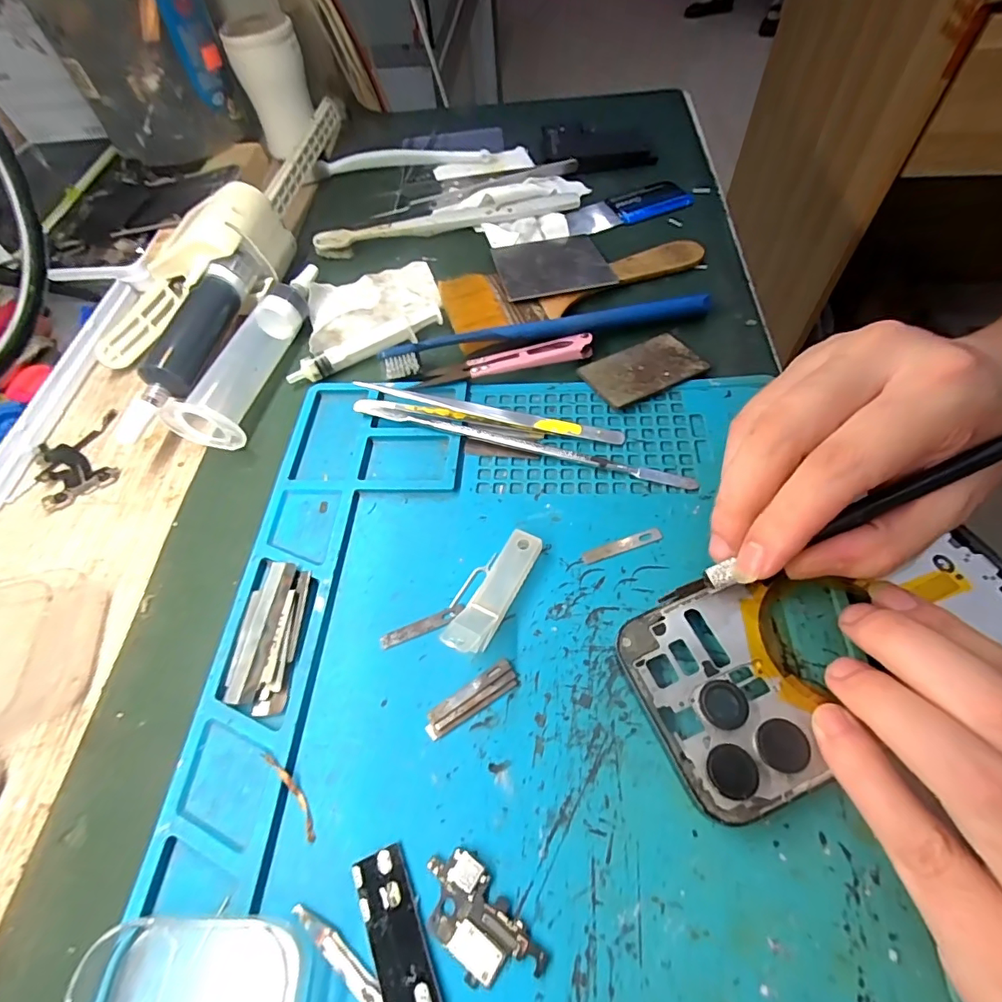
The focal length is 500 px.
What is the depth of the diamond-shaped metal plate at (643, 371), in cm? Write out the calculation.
Edge pixels: (592, 390), (691, 350)
Real size across the line of sight ≈ 5.7 cm
Apparent size = sqrt((691 - 592)^2 + (390 - 350)^2) = 107 px
Depth = focal length * real size / apparent size = 500 * 5.7 / 107 = 26.6 cm
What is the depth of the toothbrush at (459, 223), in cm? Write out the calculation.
Edge pixels: (314, 247), (580, 203)
Real size across the line of sight ≈ 18.6 cm
Apparent size = sqrt((580 - 314)^2 + (247 - 203)^2) = 270 px
Depth = focal length * real size / apparent size = 500 * 18.6 / 270 = 34.4 cm
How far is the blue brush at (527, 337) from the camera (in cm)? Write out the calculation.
Edge pixels: (383, 364), (710, 297)
Real size across the line of sight ≈ 18.3 cm
Apparent size = sqrt((710 - 383)^2 + (364 - 297)^2) = 334 px
Depth = focal length * real size / apparent size = 500 * 18.3 / 334 = 27.4 cm
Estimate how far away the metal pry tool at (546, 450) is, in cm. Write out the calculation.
Edge pixels: (356, 401), (698, 489)
Real size across the line of sight ≈ 17.3 cm
Apparent size = sqrt((698 - 356)^2 + (489 - 401)^2) = 353 px
Depth = focal length * real size / apparent size = 500 * 17.3 / 353 = 24.5 cm
